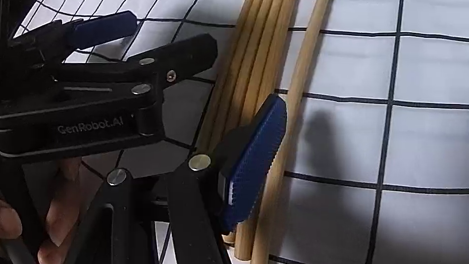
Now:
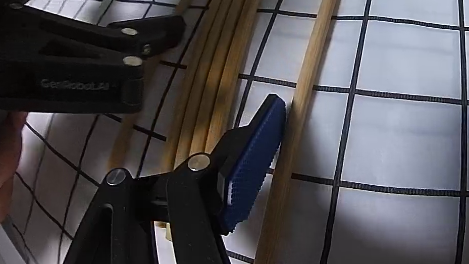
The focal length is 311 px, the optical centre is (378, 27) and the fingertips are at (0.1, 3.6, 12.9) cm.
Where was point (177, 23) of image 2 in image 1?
[207, 42]
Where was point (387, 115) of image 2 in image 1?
[421, 123]
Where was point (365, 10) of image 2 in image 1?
[396, 26]
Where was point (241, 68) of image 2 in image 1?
[274, 84]
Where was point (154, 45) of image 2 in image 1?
[180, 70]
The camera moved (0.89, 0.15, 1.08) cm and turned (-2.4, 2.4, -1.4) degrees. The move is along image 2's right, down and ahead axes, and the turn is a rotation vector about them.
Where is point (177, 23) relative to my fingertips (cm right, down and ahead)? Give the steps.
In image 1: (207, 42)
Lens distortion: too large to triangulate
Depth by eye ≈ 13.8 cm
Right of the camera ≈ -10.5 cm
Down from the camera ≈ -0.2 cm
Offset = (right, down, depth) - fingertips = (-10.5, -0.2, 13.8) - (0.1, 3.6, 12.9) = (-10.6, -3.8, 0.9) cm
Between the fingers? no
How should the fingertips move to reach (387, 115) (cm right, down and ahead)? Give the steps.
In image 1: (421, 123)
Lens distortion: too large to triangulate
Depth by eye ≈ 12.0 cm
Right of the camera = (x - centre x) × depth / focal length = (387 - 378) × 12.0 / 311 = 0.3 cm
Down from the camera = (y - centre y) × depth / focal length = (115 - 27) × 12.0 / 311 = 3.4 cm
Offset = (right, down, depth) - fingertips = (0.3, 3.4, 12.0) - (0.1, 3.6, 12.9) = (0.2, -0.2, -0.9) cm
Between the fingers? yes
